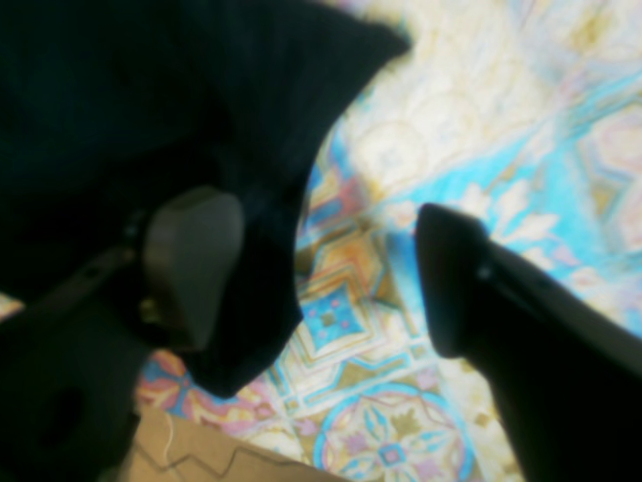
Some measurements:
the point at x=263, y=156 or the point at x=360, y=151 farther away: The point at x=360, y=151.
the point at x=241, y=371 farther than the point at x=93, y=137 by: 2 inches.
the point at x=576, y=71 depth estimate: 7 inches.
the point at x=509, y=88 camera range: 7 inches.
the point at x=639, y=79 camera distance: 6 inches.
